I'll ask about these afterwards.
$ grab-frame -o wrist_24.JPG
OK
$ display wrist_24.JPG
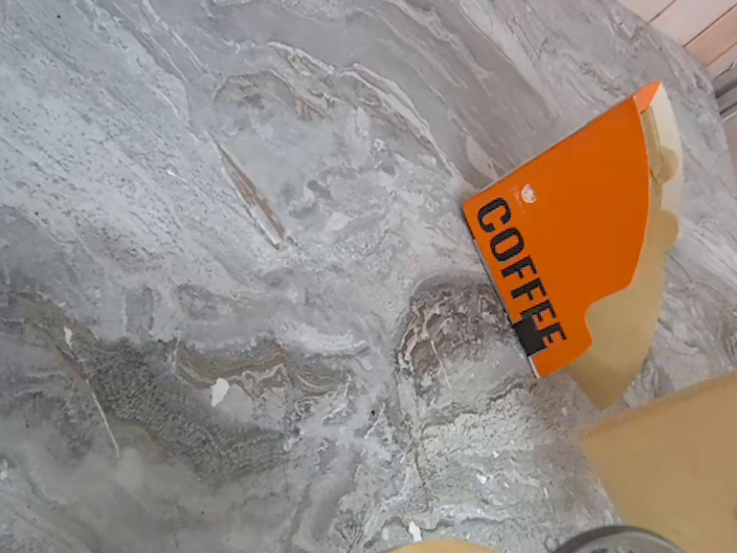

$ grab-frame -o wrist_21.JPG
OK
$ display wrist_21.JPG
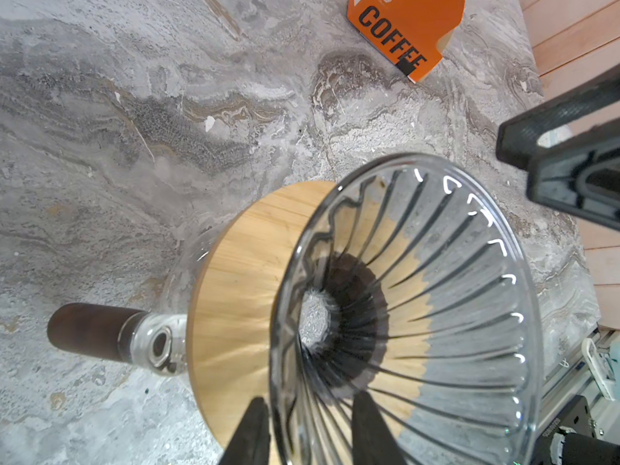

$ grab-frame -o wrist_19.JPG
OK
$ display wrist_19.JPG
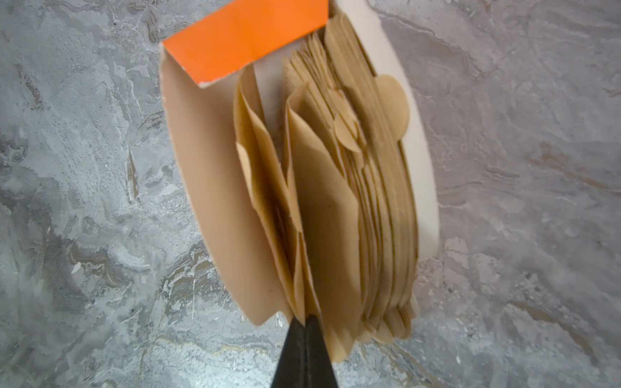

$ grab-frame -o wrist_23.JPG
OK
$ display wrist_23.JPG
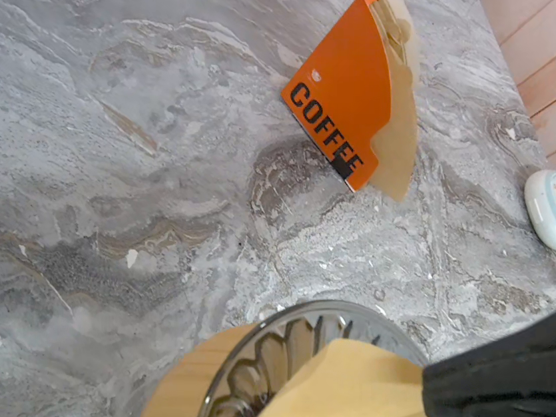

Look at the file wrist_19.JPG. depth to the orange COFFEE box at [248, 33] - 8 centimetres
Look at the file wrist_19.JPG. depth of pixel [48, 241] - 23 centimetres
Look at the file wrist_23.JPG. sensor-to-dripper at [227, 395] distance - 14 centimetres
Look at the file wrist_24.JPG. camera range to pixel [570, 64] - 61 centimetres
